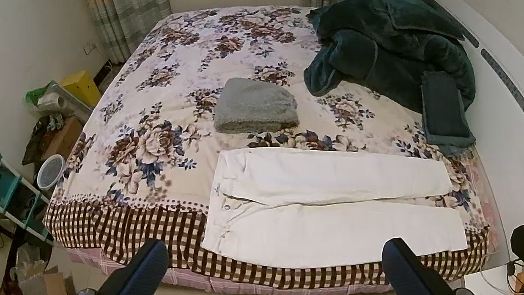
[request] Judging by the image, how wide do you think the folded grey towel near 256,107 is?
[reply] About 30.3cm.
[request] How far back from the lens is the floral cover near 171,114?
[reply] About 101.2cm.
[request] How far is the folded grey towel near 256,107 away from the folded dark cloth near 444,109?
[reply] About 77.8cm.
